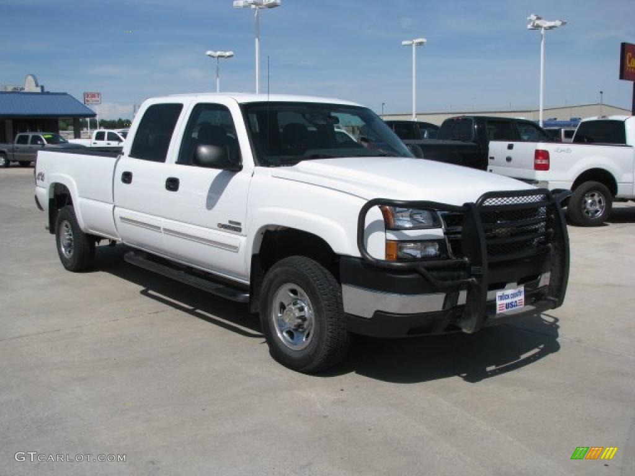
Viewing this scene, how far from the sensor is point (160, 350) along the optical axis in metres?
5.24

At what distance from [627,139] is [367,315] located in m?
9.93

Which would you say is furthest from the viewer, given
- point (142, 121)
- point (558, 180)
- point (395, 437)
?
point (558, 180)

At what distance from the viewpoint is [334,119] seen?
5.87 m

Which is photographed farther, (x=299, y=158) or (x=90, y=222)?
(x=90, y=222)

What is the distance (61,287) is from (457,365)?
465 centimetres

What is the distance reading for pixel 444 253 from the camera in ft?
13.8

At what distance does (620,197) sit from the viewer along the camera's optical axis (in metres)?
11.9

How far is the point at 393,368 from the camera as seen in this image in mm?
4902

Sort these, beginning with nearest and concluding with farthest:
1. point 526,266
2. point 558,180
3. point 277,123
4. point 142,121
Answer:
point 526,266, point 277,123, point 142,121, point 558,180

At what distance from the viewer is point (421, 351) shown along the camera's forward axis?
5.32 metres

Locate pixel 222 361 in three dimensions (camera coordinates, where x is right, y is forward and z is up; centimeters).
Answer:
(-73, 500, -95)

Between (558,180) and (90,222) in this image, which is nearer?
(90,222)

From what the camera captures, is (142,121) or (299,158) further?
(142,121)

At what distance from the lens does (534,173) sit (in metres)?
11.7

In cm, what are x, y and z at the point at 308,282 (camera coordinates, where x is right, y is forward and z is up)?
(-6, 446, -31)

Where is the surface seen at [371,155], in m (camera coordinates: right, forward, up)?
(0.47, 5.64, 0.71)

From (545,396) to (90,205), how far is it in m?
5.12

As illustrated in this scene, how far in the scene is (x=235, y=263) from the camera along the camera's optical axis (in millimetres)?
5199

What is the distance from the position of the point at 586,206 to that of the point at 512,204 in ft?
27.0

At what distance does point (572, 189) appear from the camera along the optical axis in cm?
1168

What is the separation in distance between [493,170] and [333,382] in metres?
8.74

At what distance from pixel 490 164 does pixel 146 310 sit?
8177 mm
